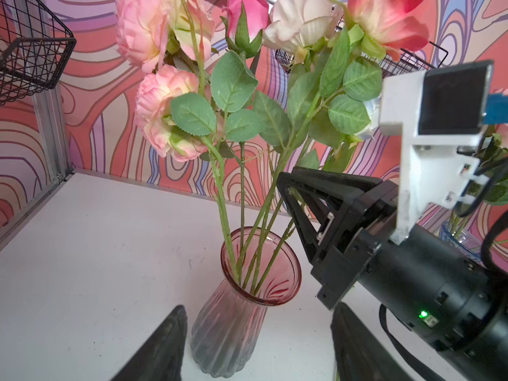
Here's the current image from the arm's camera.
> Trimming the image upward from its lower edge, which of the tall cream-white rose at (305, 21) or the pink vase at (226, 326) is the first to be trimmed off?
the pink vase
> From the camera's viewpoint, should the pink vase at (226, 326) be moved left or right to close the sideways gap to the tall cream-white rose at (305, 21)?
right
> Consider two statements: the tall cream-white rose at (305, 21) is to the right of the pink vase at (226, 326), and the tall cream-white rose at (305, 21) is to the left of the pink vase at (226, 326). Which statement holds, the second claim or the first claim?
the first claim
